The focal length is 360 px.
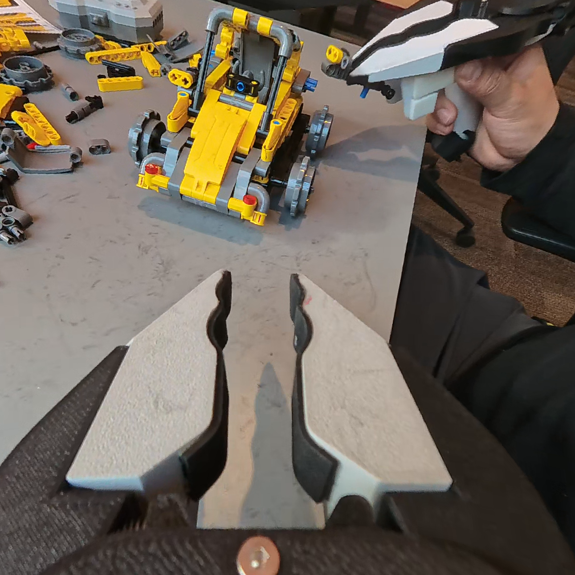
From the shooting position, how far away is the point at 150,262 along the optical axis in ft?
0.710

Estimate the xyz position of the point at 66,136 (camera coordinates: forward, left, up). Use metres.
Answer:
(0.275, 0.173, 0.117)

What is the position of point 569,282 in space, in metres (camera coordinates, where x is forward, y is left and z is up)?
(1.381, -1.009, 0.011)

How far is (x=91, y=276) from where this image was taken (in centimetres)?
20.1

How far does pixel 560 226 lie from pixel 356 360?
1.289ft

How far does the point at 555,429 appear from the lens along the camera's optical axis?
19.3 centimetres

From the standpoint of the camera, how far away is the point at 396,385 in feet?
0.274

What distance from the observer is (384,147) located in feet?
1.173

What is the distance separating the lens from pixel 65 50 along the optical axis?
348mm

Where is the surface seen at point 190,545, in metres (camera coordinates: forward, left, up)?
(0.048, 0.014, -0.037)

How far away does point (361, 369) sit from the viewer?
8.8 cm

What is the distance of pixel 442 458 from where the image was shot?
6.8 centimetres

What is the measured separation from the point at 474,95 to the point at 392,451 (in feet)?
1.065

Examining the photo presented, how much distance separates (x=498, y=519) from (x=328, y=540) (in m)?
0.029

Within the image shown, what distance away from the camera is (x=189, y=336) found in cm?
9.5

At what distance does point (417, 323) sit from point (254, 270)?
0.592ft

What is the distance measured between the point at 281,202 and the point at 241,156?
52 millimetres
